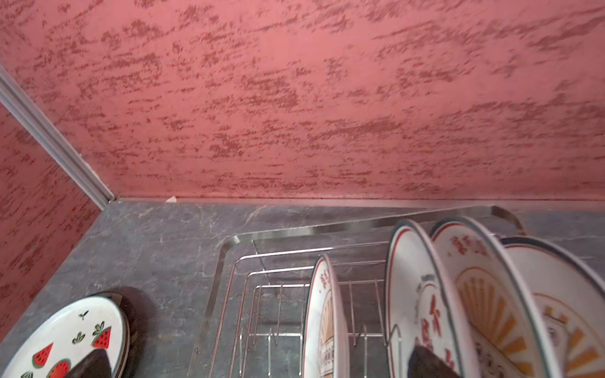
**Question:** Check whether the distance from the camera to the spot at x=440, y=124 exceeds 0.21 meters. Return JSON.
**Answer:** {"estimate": true}

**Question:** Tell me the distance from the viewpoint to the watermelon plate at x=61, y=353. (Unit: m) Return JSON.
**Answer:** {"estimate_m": 0.405}

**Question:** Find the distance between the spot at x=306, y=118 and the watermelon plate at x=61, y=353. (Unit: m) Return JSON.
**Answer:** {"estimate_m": 0.497}

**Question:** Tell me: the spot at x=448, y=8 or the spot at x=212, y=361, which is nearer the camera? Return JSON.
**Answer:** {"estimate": "spot at x=448, y=8"}

